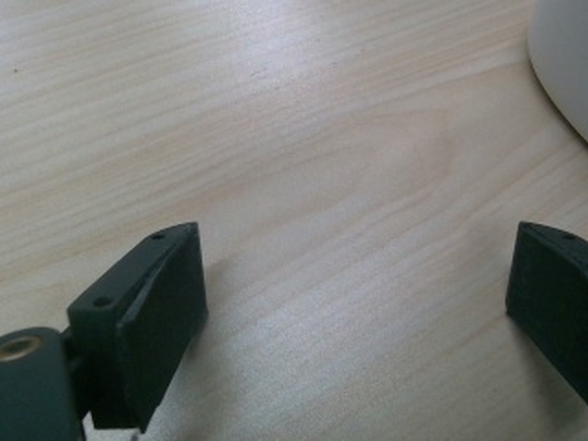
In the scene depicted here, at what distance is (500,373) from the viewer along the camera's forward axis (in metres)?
0.110

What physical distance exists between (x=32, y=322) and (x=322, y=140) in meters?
0.109

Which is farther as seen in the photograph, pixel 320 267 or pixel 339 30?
pixel 339 30

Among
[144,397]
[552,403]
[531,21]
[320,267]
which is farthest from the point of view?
[531,21]

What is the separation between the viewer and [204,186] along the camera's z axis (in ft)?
0.454

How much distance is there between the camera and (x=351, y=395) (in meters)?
0.109

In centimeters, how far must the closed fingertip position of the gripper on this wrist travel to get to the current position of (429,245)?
3.2

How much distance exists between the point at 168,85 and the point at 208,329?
98mm

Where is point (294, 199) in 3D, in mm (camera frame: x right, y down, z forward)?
(0, -7, 136)

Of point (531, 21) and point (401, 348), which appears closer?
point (401, 348)

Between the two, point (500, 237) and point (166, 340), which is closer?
point (166, 340)

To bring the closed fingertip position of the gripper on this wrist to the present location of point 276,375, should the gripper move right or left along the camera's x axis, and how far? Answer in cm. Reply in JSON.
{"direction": "left", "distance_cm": 2.1}

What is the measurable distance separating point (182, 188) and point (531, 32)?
6.07 inches

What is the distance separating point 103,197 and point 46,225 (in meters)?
0.019

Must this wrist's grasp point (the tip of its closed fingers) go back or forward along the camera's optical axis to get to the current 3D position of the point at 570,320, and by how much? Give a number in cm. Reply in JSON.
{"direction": "back", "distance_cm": 3.6}

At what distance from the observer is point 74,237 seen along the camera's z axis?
0.429 ft

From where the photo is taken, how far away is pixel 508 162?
5.54 inches

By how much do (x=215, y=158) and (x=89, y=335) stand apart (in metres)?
0.088

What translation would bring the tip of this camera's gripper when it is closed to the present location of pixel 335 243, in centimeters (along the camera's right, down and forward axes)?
(-0.3, 0.1, 1.7)

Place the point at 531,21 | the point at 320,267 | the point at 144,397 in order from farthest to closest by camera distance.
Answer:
the point at 531,21 → the point at 320,267 → the point at 144,397

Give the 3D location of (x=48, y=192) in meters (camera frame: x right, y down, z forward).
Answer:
(-0.083, -0.010, 0.138)

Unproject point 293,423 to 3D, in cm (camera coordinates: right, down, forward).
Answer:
(0.0, 5.4, 10.6)

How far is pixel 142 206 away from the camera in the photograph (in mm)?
135

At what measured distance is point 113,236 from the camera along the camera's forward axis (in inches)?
5.16

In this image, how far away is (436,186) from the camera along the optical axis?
137mm

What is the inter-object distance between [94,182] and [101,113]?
0.101 feet

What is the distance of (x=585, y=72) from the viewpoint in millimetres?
140
